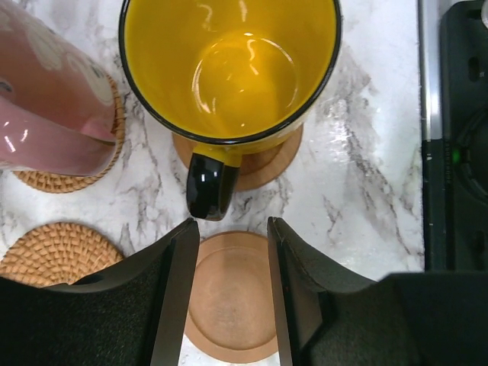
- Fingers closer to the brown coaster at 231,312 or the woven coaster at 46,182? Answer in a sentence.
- The brown coaster is nearest.
